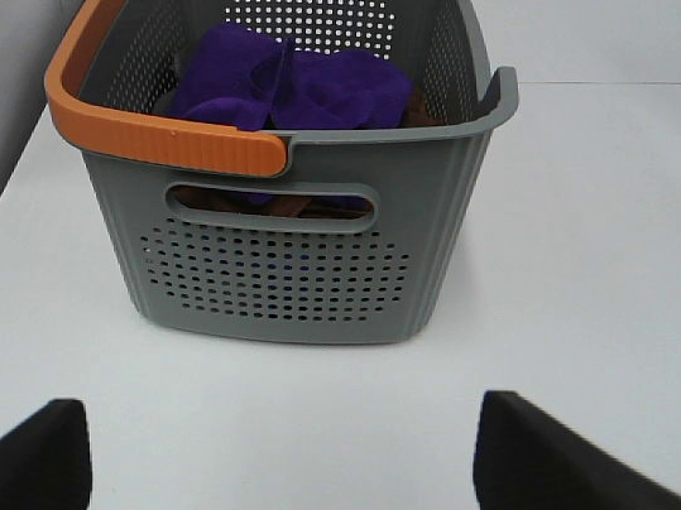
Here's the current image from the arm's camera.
Approach-axis distance from fingertips to the orange handle at x=162, y=131, please.
about 22.6 centimetres
Say whether the basket at x=283, y=272 is less than 50 centimetres from the pincer tips. Yes or no?
yes
how far is the hand from the brownish cloth at x=283, y=203 at the finger tips
about 27.1 centimetres
